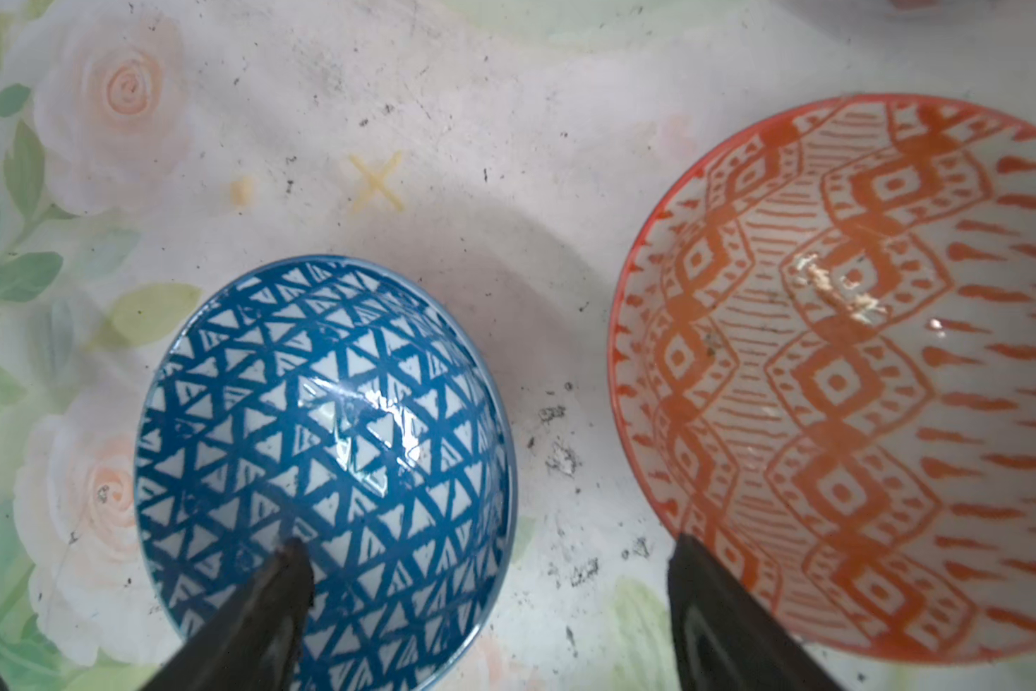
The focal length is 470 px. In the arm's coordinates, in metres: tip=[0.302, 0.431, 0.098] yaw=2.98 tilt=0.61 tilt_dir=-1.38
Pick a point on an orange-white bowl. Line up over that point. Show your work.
Orange-white bowl: at (886, 372)
Where the gripper would land: (507, 516)
Offset right in the image ≈ 0.109 m
Offset up in the image ≈ 0.032 m
Image right, in the arm's axes = (cos(yaw), sin(yaw)) = (cos(2.98), sin(2.98)) = (-0.987, 0.161)
Image up, in the arm's axes = (-sin(yaw), cos(yaw)) = (-0.161, -0.987)
Move = offset right · image right + offset up · image up = 0.109 · (-0.987, 0.161) + 0.032 · (-0.161, -0.987) = (-0.113, -0.014) m
Goal = tip + move = (0.302, 0.431) + (-0.113, -0.014) = (0.189, 0.417) m
Length of the move = √((-0.113)² + (-0.014)²) = 0.114 m
Lined up to begin with (within 0.02 m)? 0.114 ≥ 0.02, so no
